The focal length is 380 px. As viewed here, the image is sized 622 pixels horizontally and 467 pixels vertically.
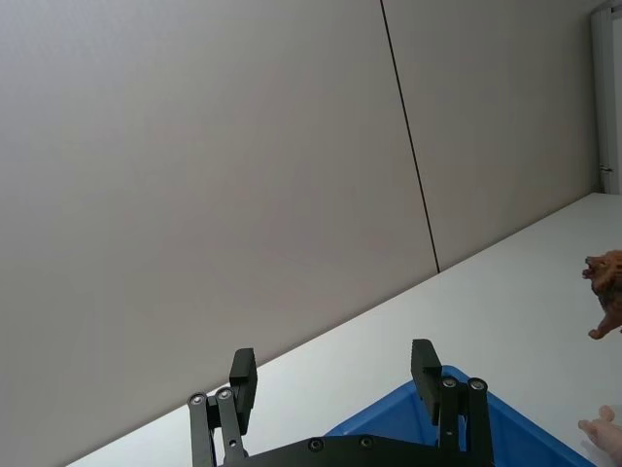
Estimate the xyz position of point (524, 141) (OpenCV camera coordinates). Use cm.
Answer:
(39.4, -16.0, 70.7)

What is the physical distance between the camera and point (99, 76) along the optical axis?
1.442 ft

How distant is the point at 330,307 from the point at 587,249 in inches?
16.86

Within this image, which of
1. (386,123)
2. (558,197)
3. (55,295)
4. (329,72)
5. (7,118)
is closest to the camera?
(7,118)

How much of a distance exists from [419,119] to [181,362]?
0.514m

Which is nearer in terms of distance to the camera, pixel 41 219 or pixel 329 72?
pixel 41 219

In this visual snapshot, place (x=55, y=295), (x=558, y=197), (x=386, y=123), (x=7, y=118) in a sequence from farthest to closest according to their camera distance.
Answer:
1. (x=558, y=197)
2. (x=386, y=123)
3. (x=55, y=295)
4. (x=7, y=118)

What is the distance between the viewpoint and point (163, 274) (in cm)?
50.3

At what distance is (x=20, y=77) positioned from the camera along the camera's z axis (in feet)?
1.351

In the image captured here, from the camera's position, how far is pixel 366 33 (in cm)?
55.7

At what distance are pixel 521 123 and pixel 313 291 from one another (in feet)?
1.605

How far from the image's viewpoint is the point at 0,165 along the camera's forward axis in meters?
0.417

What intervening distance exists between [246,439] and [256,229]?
26.5cm

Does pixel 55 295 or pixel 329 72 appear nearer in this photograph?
pixel 55 295

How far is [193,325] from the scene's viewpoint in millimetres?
531

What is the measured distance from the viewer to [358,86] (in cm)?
56.5

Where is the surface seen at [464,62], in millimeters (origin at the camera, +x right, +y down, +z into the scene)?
(249, -272, 626)

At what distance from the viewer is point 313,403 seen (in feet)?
1.554

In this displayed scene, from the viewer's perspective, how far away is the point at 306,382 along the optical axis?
20.20 inches

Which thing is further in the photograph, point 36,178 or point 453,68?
point 453,68

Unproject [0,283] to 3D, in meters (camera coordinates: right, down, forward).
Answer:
(-0.357, 0.064, 0.433)

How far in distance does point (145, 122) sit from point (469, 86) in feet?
1.678

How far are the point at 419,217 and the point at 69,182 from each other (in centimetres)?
50.9
